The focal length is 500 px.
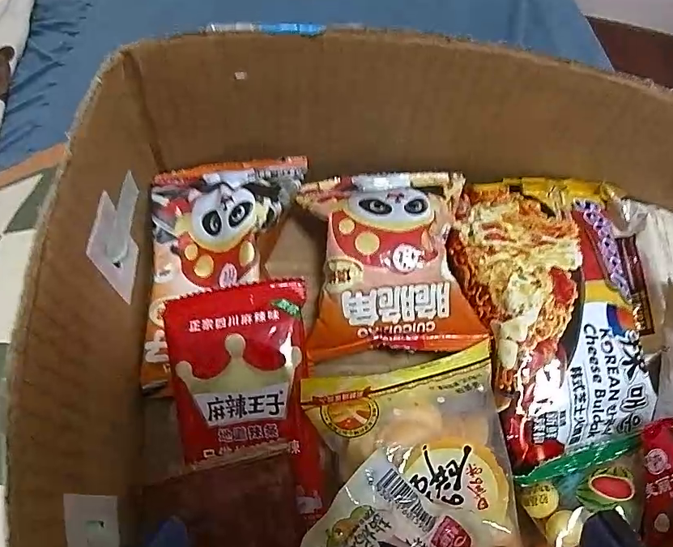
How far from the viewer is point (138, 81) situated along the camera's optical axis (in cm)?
18.5

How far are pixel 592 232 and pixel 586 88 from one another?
0.239 ft

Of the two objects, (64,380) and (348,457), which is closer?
(64,380)

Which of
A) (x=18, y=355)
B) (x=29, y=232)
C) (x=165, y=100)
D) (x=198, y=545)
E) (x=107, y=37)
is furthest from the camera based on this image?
(x=107, y=37)

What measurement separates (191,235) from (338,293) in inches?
2.94

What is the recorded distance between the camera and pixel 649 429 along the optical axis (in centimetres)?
17.3

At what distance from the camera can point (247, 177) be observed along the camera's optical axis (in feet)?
0.743

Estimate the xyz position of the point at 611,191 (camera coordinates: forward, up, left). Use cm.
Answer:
(24.2, 5.1, -14.8)

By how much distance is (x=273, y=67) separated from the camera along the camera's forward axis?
0.192 metres

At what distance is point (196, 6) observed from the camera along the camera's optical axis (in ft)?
2.815

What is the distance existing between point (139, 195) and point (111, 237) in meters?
0.036

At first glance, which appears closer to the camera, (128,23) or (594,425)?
(594,425)

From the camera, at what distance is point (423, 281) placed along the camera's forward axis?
0.664 feet

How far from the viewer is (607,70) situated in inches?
7.62

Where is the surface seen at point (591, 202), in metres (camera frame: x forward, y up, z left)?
(0.240, 0.043, -0.134)

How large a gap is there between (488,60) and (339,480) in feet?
0.596

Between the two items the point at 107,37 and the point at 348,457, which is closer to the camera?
the point at 348,457

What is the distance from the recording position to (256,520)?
0.166m

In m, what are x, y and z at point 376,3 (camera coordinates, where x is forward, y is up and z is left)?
(0.818, 0.504, -0.061)

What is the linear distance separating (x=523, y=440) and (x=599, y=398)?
40 mm

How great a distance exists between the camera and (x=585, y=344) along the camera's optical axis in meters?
0.196

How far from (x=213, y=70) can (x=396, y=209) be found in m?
0.099

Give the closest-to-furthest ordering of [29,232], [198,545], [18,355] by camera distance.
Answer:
[18,355] < [198,545] < [29,232]
